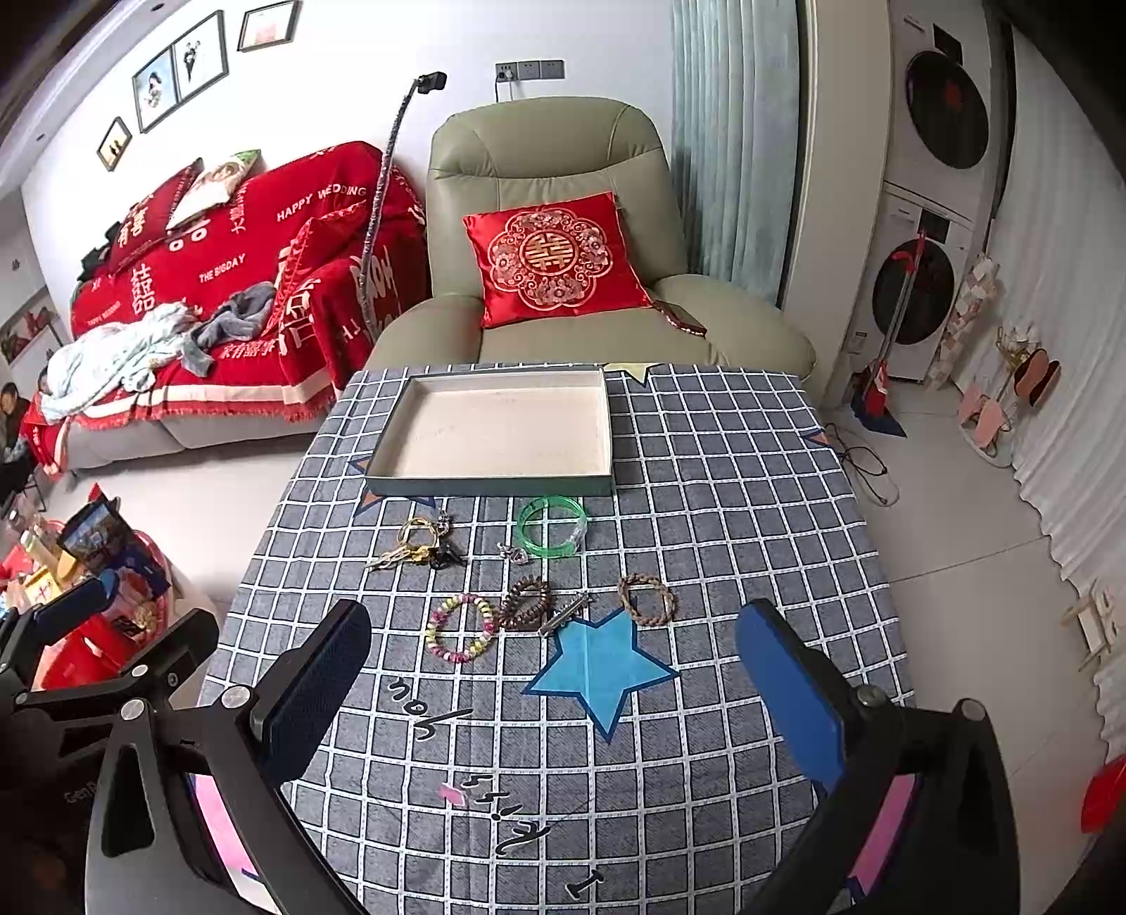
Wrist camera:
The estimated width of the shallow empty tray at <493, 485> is 30.3 cm.
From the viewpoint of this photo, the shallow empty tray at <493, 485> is 47.7 cm away.
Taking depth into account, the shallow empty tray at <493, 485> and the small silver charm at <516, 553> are 8.4 cm apart.
